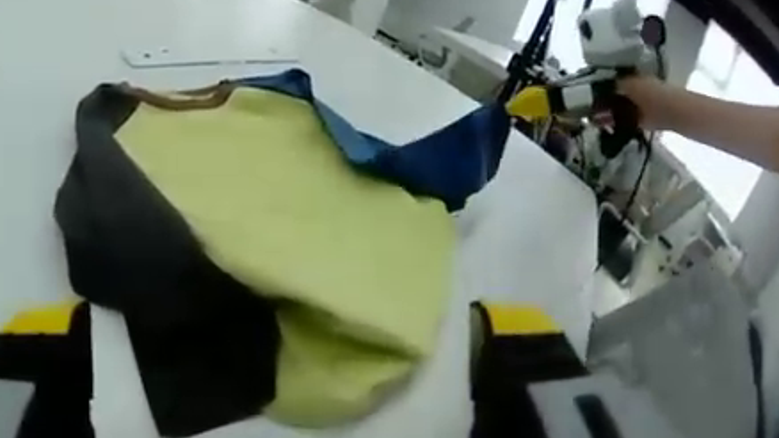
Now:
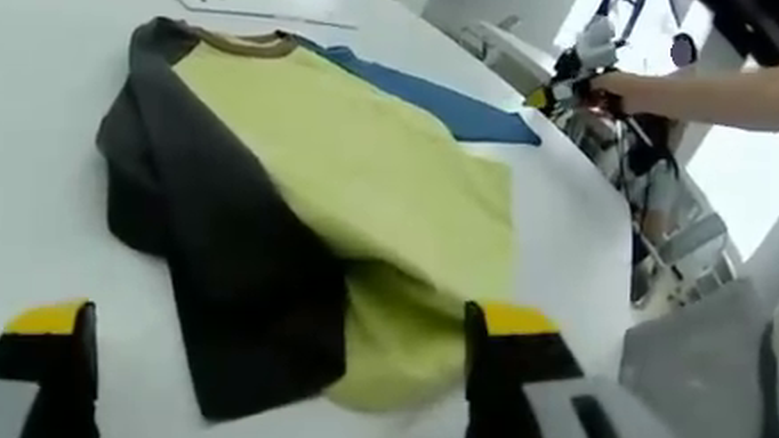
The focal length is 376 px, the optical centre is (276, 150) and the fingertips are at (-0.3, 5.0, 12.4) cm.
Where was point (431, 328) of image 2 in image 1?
[358, 354]
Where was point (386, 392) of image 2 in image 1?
[317, 412]
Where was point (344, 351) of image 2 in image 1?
[275, 377]
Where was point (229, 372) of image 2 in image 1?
[181, 395]
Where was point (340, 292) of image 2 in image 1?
[271, 324]
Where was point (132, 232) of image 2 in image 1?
[88, 289]
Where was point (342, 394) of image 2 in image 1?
[278, 413]
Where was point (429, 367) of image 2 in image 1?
[357, 389]
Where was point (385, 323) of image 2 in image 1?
[312, 351]
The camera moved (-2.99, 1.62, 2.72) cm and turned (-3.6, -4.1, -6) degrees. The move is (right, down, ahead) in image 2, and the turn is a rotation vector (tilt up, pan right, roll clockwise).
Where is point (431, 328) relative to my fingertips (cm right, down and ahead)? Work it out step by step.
Match in image 1: (358, 354)
Lens distortion: too large to triangulate
Depth ~ 15.2 cm
Right of the camera ~ 7.3 cm
Down from the camera ~ 8.4 cm
From the fingertips = (right, down, depth) - fingertips = (7.3, 8.4, 15.2) - (-0.3, 5.0, 12.4) = (7.6, 3.4, 2.8) cm
Would the fingertips close on that exact spot? no
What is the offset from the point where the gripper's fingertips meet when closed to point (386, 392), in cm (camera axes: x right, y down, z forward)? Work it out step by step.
Match in image 1: (317, 412)
Lens distortion: too large to triangulate
Depth ~ 13.6 cm
Right of the camera ~ 4.9 cm
Down from the camera ~ 10.7 cm
From the fingertips = (right, down, depth) - fingertips = (4.9, 10.7, 13.6) - (-0.3, 5.0, 12.4) = (5.2, 5.7, 1.2) cm
Would the fingertips close on that exact spot? no
